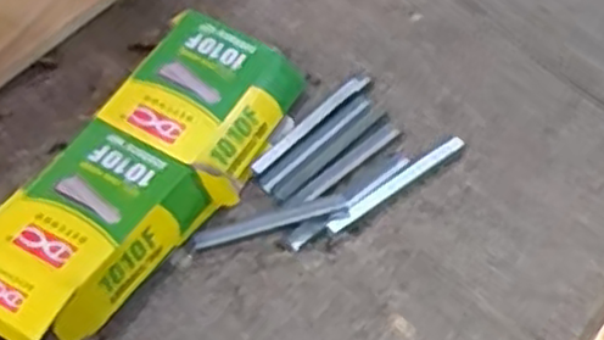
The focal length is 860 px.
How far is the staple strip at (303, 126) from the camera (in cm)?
59.2
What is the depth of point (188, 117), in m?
0.566
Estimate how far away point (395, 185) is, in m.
0.574
